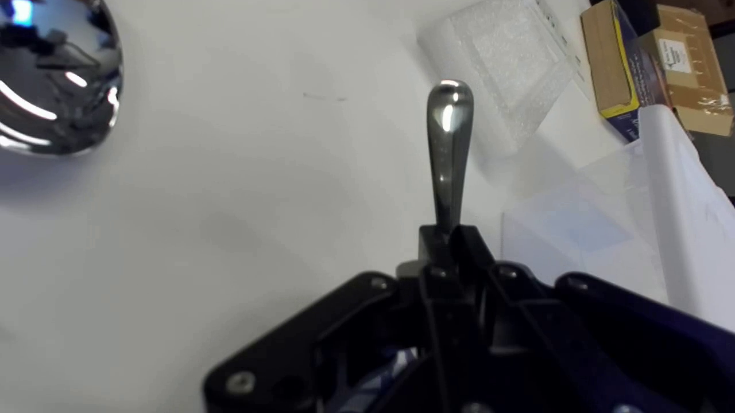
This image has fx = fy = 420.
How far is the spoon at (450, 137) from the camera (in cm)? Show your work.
Real size ~ 6.3 cm
Edges: (450, 80), (450, 233)
Apparent size = 233 - 80 = 153 px
Depth = focal length * real size / apparent size = 420 * 6.3 / 153 = 17.3 cm
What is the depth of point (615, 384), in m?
0.07
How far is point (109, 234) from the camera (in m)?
0.15
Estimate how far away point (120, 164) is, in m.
0.16
